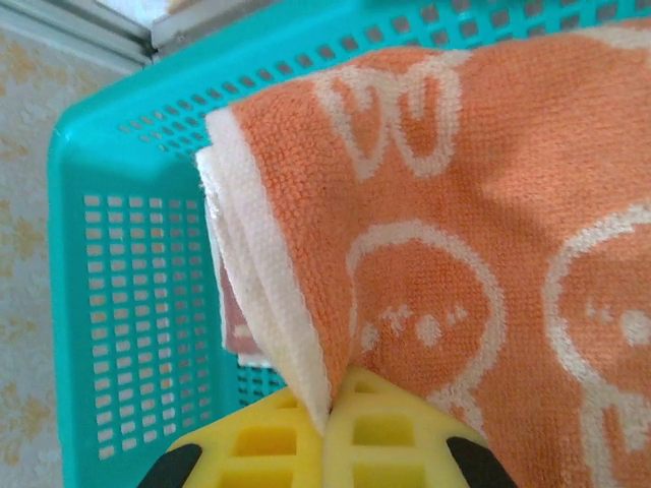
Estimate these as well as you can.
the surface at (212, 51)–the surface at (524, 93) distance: 13.0 centimetres.
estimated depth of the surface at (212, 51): 17.3 centimetres.
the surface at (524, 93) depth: 10.3 centimetres.
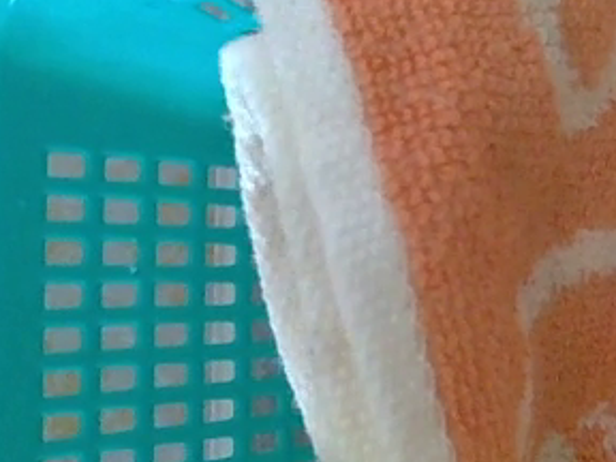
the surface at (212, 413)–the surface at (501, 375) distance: 17.0 centimetres.
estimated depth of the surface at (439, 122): 7.7 centimetres.
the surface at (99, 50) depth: 21.0 centimetres.
